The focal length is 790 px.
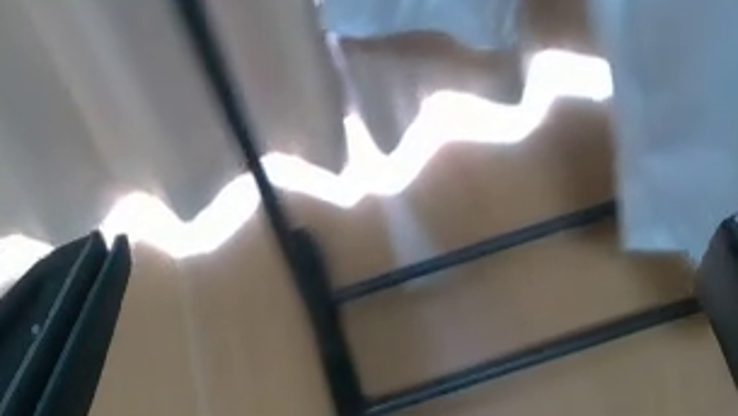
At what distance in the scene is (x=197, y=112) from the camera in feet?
3.120

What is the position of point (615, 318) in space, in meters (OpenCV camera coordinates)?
(0.277, 0.124, 0.879)

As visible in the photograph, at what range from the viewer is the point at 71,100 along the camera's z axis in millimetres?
897

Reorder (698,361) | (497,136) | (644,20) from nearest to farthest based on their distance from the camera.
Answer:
1. (644,20)
2. (698,361)
3. (497,136)

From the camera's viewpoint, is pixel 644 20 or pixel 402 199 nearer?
pixel 644 20

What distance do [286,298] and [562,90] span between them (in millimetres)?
458

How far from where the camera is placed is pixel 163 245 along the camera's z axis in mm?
1055

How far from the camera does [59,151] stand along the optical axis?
94.7 cm

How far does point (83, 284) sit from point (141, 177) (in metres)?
0.846

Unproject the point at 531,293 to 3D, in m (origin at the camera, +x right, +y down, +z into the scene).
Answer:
(0.190, 0.102, 0.922)

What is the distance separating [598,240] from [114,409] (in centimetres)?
62.1

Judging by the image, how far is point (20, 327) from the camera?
163mm

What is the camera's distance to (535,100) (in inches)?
42.01

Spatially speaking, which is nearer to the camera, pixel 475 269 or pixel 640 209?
pixel 640 209

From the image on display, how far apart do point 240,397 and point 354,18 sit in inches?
17.72

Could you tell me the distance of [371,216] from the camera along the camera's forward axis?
1.045 m

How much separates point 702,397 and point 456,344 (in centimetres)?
26.8

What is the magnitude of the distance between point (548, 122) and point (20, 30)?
651 millimetres

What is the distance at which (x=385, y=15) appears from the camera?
88.0 centimetres

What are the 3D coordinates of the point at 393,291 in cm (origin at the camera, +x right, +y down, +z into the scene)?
(2.9, 10.3, 95.7)

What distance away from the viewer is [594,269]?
3.037ft

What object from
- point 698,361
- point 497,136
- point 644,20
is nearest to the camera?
point 644,20
